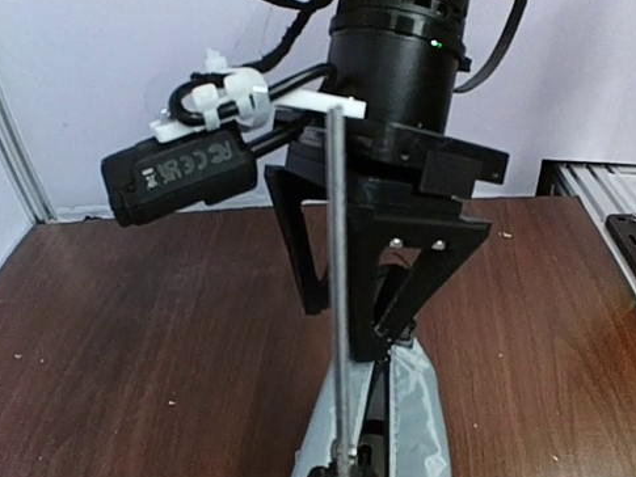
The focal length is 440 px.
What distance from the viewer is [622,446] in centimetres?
22.1

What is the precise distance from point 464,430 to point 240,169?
8.66 inches

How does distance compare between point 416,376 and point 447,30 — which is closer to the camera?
point 447,30

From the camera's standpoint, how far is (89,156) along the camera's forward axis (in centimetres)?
53.7

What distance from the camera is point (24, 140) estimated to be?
0.53 m

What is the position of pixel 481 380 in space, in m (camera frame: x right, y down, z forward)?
(0.115, 0.099, 0.284)

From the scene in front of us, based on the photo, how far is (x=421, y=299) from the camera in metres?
0.18

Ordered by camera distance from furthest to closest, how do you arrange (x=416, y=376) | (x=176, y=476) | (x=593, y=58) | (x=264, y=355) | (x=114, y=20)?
(x=114, y=20)
(x=593, y=58)
(x=264, y=355)
(x=176, y=476)
(x=416, y=376)

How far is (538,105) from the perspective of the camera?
44.5cm

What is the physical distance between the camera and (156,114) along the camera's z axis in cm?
49.6

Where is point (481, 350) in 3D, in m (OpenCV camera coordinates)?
(0.121, 0.083, 0.305)

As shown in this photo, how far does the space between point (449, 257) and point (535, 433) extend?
0.17 meters

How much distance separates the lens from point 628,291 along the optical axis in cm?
32.4

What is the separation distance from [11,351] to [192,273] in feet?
0.68

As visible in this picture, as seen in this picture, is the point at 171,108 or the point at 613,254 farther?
the point at 613,254

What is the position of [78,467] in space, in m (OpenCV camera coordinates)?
(-0.176, 0.162, 0.258)

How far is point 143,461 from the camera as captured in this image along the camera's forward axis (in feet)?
0.86

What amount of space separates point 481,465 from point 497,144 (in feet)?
1.21

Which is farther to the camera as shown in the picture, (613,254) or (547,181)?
(547,181)

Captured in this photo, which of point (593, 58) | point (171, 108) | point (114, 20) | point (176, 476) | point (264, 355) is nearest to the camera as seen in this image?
point (171, 108)

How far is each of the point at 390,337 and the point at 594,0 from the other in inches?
17.21

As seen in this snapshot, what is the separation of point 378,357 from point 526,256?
254 millimetres

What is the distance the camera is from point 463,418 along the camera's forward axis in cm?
26.3
